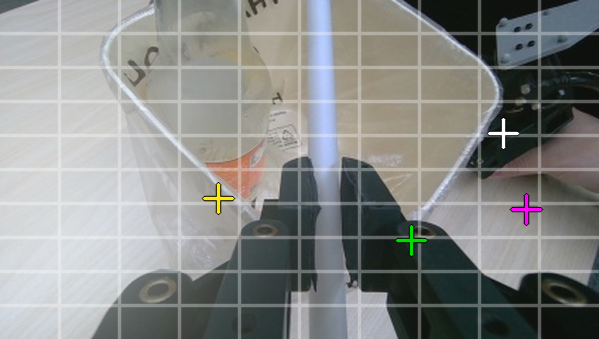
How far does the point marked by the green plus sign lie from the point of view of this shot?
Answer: 3 in
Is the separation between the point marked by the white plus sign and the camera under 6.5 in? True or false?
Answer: False
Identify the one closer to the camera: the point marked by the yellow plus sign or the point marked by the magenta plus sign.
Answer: The point marked by the yellow plus sign
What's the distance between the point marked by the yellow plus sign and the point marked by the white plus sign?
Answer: 10 in
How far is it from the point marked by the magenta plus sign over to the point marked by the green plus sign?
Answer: 12 in
